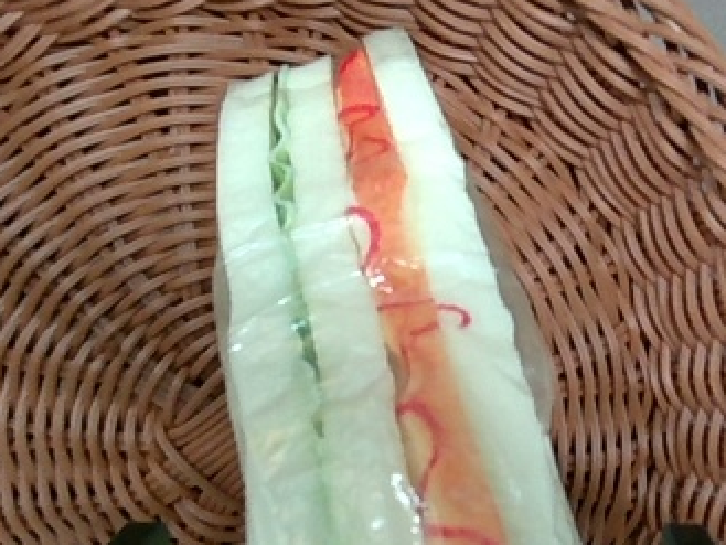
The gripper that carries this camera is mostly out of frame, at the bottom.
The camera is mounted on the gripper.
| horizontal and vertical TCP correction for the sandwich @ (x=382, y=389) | 0.5 cm to the left; 3.6 cm up. |
